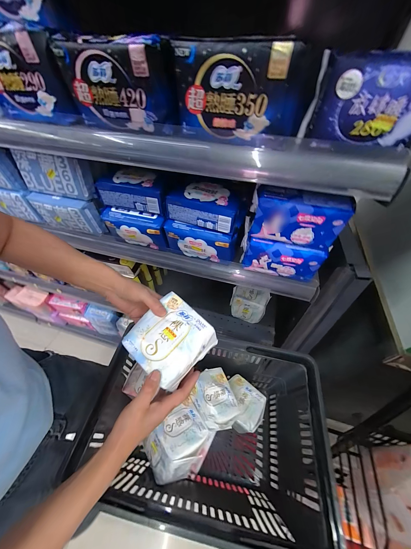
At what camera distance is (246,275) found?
46.1 centimetres

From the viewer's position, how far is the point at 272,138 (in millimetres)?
262

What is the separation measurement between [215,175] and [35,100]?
29.9 cm

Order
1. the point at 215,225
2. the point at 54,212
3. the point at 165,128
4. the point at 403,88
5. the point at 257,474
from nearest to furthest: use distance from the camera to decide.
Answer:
the point at 403,88
the point at 165,128
the point at 215,225
the point at 54,212
the point at 257,474

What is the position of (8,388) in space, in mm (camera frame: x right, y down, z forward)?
(-216, 125, 217)

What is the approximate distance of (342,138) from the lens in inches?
9.78

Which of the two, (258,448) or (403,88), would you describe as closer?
(403,88)

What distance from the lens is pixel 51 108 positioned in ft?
1.008

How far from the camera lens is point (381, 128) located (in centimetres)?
23.2

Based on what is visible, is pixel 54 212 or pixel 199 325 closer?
pixel 199 325

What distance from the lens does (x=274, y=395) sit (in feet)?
1.955

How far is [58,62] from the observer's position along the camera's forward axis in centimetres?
25.9

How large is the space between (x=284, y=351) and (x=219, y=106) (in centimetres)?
49.7

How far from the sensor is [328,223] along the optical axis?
31.6 cm

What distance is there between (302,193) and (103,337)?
1.084 m

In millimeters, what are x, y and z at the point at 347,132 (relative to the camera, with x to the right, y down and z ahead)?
(174, -174, 243)

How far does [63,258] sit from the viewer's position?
1.102 ft

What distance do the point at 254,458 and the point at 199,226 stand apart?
63.4 cm

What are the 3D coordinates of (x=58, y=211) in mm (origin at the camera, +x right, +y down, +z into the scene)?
(-343, -147, 463)

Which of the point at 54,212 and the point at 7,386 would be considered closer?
the point at 7,386

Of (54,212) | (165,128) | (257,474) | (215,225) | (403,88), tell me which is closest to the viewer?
(403,88)

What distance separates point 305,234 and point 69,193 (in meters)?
0.497

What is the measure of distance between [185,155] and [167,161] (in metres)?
0.029
